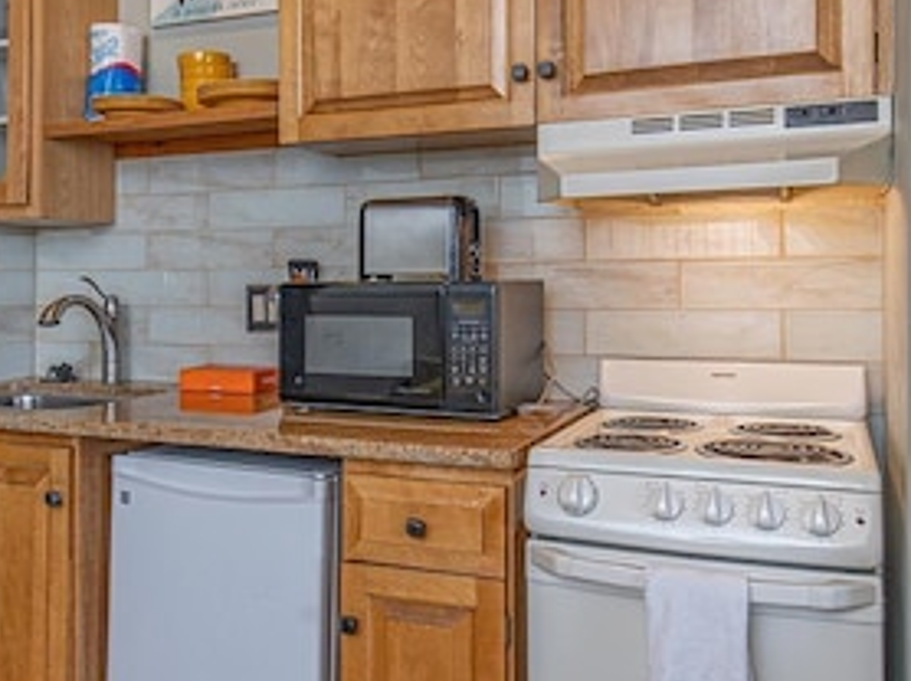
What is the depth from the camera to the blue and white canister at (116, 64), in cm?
253.1
